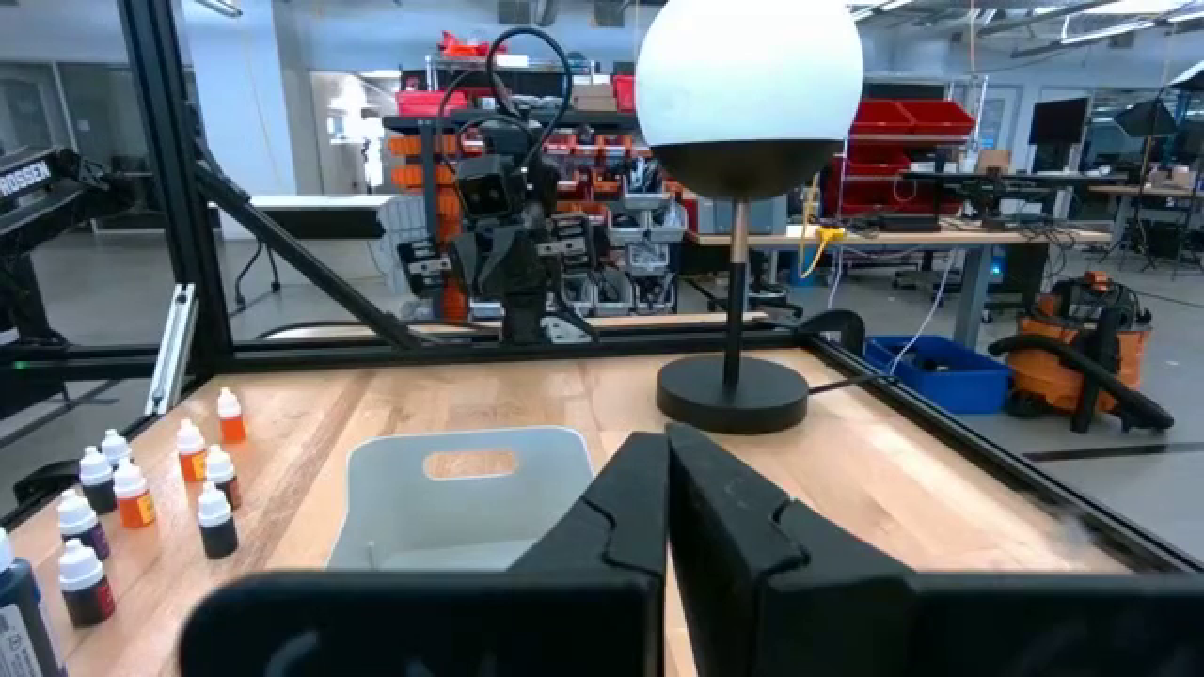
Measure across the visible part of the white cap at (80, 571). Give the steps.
Actual size ≈ 2.5 cm
Edge pixels: (80, 540), (80, 589)
Size in pixels = 589 - 540 = 49 px
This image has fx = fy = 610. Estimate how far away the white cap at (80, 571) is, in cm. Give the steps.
Distance = focal length * actual size / size in pixels = 610 * 2.5 / 49 = 31.1 cm
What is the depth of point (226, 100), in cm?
449.8
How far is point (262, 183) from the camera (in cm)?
465.2
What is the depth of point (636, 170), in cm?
223.2
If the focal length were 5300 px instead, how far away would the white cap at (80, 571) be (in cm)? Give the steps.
Distance = focal length * actual size / size in pixels = 5300 * 2.5 / 49 = 270.4 cm
